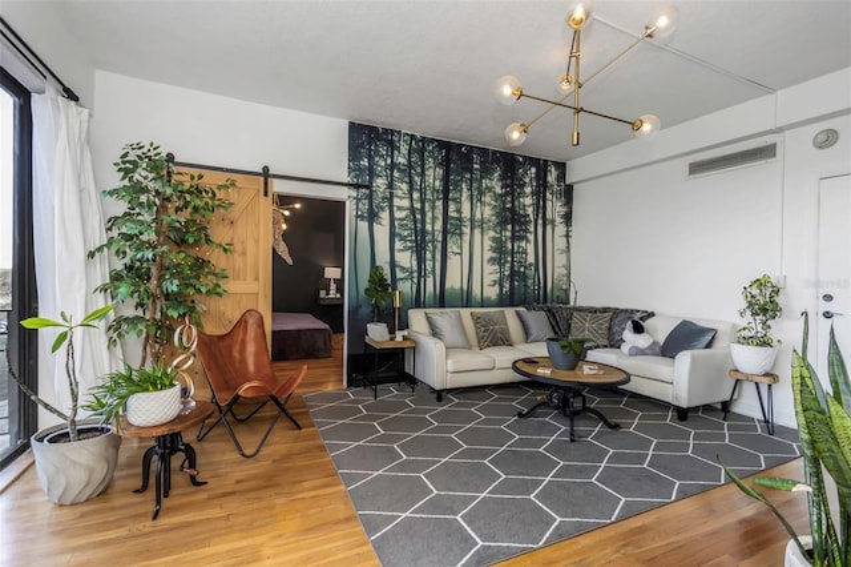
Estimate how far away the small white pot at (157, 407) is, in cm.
204.7
